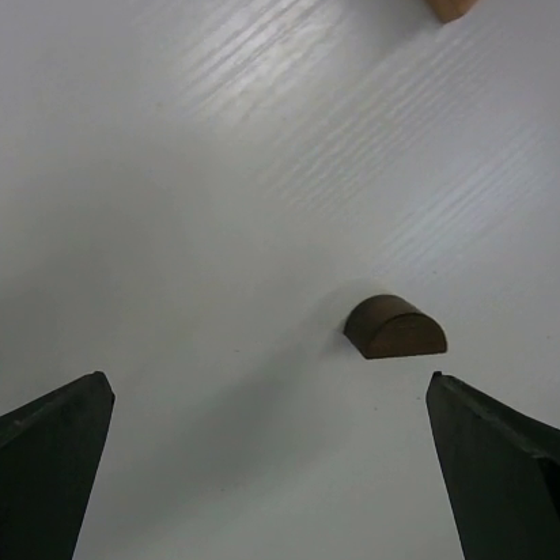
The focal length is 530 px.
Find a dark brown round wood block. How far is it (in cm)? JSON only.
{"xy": [386, 326], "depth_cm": 20.3}
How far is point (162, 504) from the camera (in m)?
0.24
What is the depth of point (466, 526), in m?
0.12
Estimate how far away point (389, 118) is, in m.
0.21
